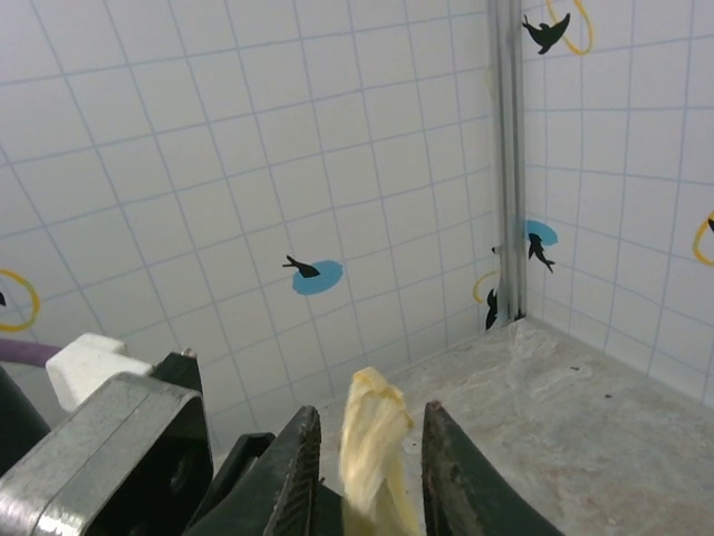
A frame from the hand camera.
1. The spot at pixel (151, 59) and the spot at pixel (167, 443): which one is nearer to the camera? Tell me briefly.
The nearer one is the spot at pixel (167, 443).
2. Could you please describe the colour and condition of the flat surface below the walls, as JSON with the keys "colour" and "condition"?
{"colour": "grey", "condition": "scuffed and marked"}
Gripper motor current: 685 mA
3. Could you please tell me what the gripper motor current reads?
The gripper motor current reads 685 mA.
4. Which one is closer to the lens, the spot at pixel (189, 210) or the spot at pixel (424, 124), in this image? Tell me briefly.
The closer one is the spot at pixel (189, 210).
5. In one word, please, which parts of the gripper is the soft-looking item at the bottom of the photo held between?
Fingers
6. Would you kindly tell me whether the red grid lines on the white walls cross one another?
They cross, but they're light blue.
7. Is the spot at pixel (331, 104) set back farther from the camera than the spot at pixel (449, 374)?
nope
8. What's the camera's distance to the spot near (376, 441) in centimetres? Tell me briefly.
Maybe 9.2 cm.
